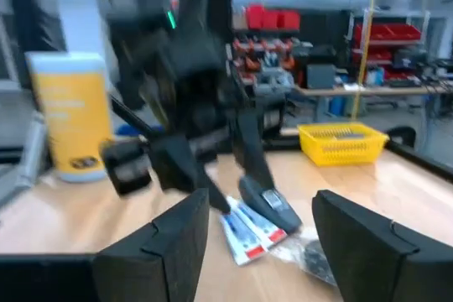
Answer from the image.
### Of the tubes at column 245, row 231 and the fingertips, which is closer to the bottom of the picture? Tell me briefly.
The tubes at column 245, row 231 is nearer the bottom of the picture than the fingertips.

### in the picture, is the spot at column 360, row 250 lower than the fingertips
Yes.

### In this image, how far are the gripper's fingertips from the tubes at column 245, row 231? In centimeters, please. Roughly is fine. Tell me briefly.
Straight-line range from the fingertips to the tubes at column 245, row 231: 23 centimeters.

